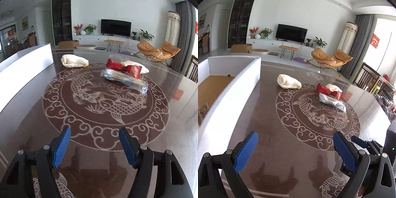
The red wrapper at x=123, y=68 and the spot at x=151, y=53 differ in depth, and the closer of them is the red wrapper at x=123, y=68.
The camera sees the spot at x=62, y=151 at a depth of 3 inches.
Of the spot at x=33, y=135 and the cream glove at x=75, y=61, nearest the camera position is the spot at x=33, y=135.
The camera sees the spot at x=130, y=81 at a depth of 10 inches.
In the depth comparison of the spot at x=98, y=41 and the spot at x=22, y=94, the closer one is the spot at x=22, y=94.
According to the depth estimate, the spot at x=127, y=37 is 88 inches from the camera.
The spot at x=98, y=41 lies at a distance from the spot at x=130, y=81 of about 108 inches.
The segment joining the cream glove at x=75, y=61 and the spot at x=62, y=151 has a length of 12 inches.
